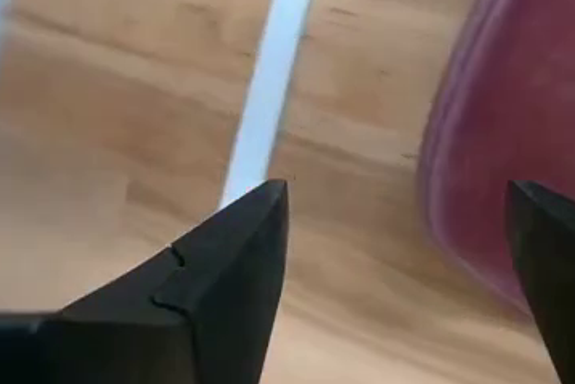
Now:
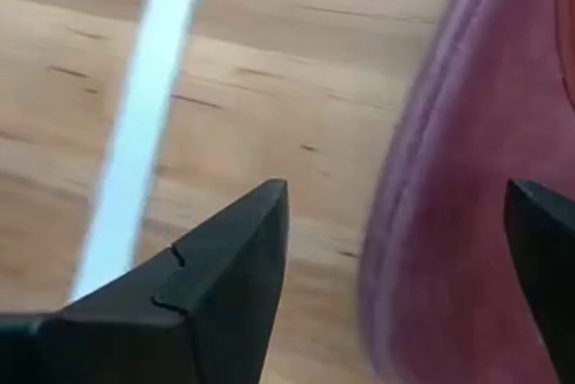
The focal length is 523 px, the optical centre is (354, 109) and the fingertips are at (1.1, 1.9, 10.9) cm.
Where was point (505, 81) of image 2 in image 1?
[538, 21]
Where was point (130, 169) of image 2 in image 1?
[267, 92]
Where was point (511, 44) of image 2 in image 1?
out of view
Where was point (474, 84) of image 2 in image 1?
[511, 27]
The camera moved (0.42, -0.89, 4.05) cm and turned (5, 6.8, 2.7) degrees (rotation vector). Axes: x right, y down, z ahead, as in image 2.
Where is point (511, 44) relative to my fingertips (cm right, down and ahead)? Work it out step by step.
Match in image 1: out of view, so can't triangulate
Depth by eye ≈ 13.8 cm
Right of the camera = (x - centre x) * depth / focal length = (511 - 354) * 13.8 / 523 = 4.1 cm
Down from the camera = (y - centre y) * depth / focal length = (44 - 109) * 13.8 / 523 = -1.7 cm
Offset = (right, down, depth) - fingertips = (4.1, -1.7, 13.8) - (1.1, 1.9, 10.9) = (3.0, -3.6, 2.9) cm
Between the fingers? no
